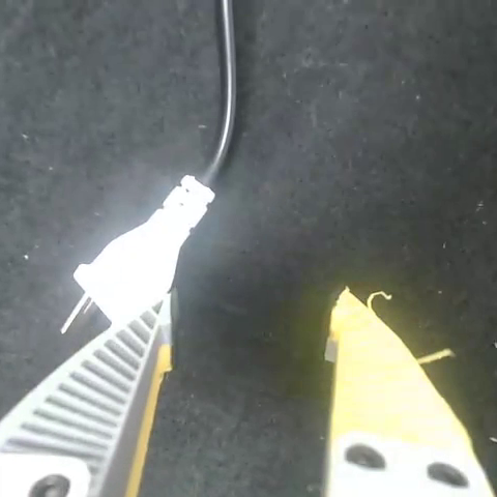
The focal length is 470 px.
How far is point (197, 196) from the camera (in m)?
0.121
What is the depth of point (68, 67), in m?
0.111
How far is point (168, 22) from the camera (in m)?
0.109
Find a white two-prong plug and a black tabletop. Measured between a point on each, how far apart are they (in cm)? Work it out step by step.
White two-prong plug: pixel (138, 265), depth ~ 12.5 cm
Black tabletop: pixel (402, 124), depth ~ 11.8 cm
Gap across the image ~ 7.6 cm
Depth gap = 12.5 - 11.8 = 0.7 cm
Distance = sqrt(gap across the image**2 + depth gap**2) = sqrt(7.6**2 + 0.7**2) = 7.6 cm
